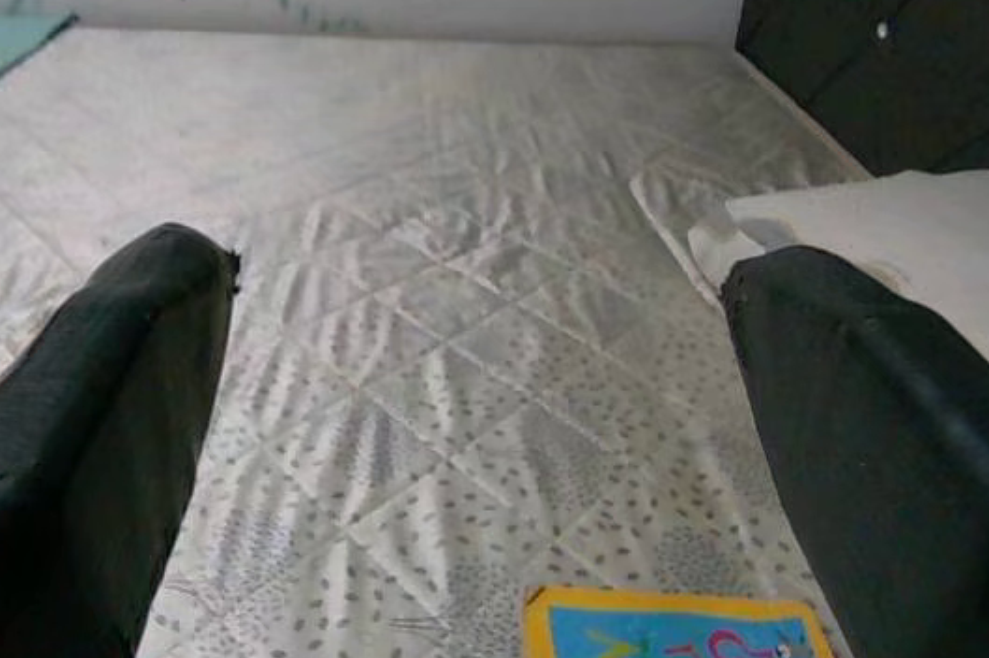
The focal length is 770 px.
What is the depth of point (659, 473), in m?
0.58
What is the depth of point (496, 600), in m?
0.48
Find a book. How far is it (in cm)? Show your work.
Location: (683, 643)
Edge pixels: (524, 637), (827, 637)
Apparent size = 827 − 524 = 303 px
Physical size ≈ 18.8 cm
Depth = focal length × physical size ÷ apparent size = 770 × 18.8 ÷ 303 = 47.8 cm
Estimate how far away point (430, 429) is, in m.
0.61
